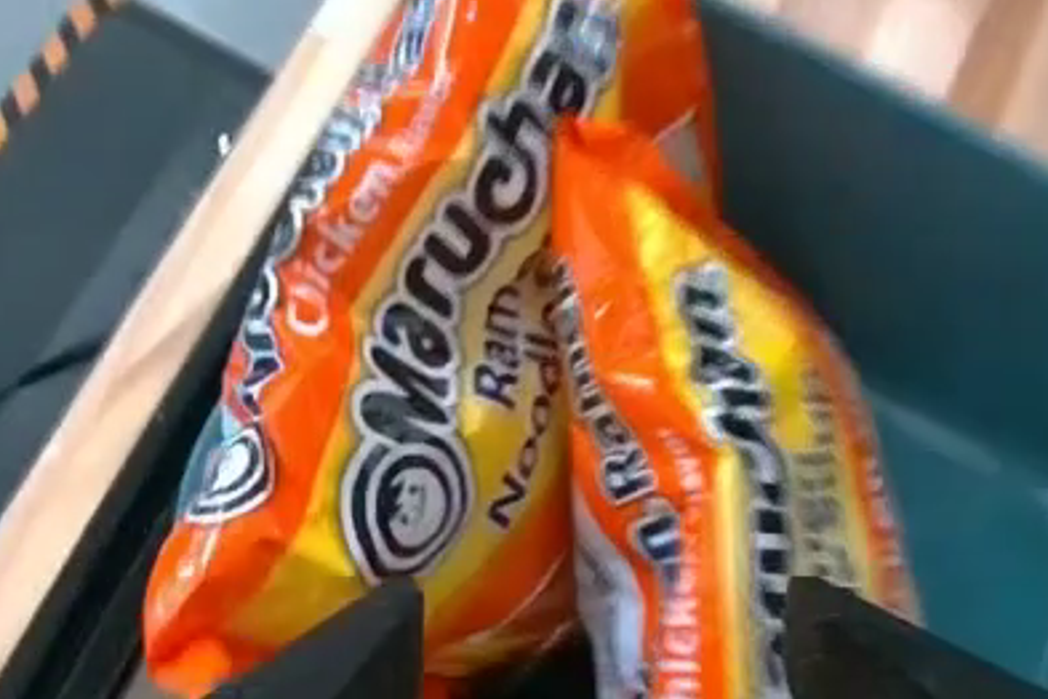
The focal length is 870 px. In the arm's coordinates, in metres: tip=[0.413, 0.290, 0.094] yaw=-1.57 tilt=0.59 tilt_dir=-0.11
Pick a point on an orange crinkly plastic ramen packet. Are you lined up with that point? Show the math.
Orange crinkly plastic ramen packet: pixel (729, 489)
Spot straight below the gripper: (602, 623)
Offset right in the image ≈ 0.015 m
Offset up in the image ≈ 0.017 m
Image right, in the arm's axes = (cos(yaw), sin(yaw)) = (cos(-1.57), sin(-1.57)) = (0.001, -1.000)
Image up, in the arm's axes = (-sin(yaw), cos(yaw)) = (1.000, 0.001)
Move = offset right × image right + offset up × image up = 0.015 × (0.001, -1.000) + 0.017 × (1.000, 0.001) = (0.017, -0.015) m
New position = tip + move = (0.413, 0.290) + (0.017, -0.015) = (0.430, 0.275) m
Length of the move = √(0.017² + (-0.015)²) = 0.023 m
Lined up (within 0.02 m)? 0.023 ≥ 0.02, so no
